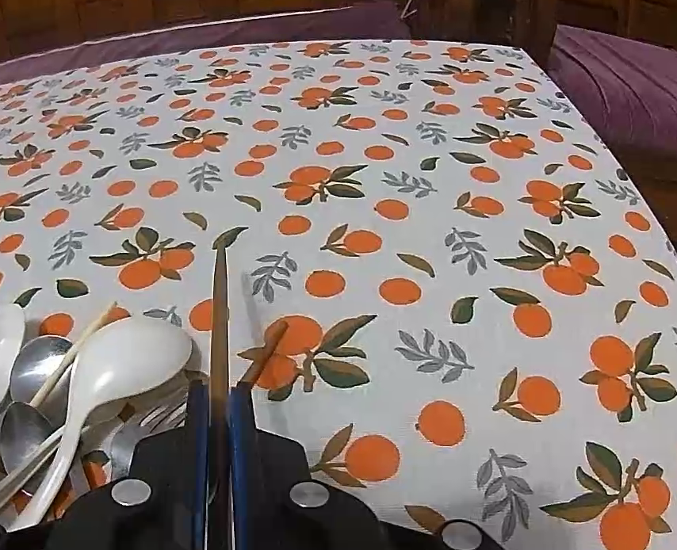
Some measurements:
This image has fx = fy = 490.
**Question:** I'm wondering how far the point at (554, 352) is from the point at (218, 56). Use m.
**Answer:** It's about 0.484 m.

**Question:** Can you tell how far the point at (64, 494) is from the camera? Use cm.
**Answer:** Close to 16.3 cm.

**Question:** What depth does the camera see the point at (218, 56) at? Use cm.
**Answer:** I'd estimate 52.3 cm.

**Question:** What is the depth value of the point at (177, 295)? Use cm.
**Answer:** The depth is 24.9 cm.

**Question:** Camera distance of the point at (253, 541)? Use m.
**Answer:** Looks like 0.068 m.

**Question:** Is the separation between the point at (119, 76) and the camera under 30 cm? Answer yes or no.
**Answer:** no

